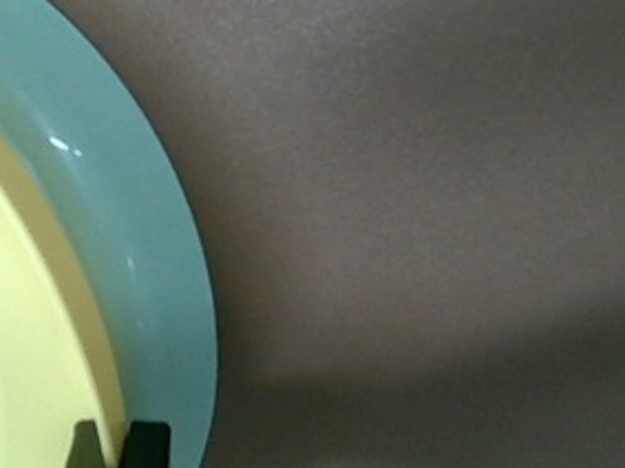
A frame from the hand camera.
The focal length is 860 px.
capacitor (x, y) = No capacitor in view
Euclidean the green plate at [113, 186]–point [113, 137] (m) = 0.010
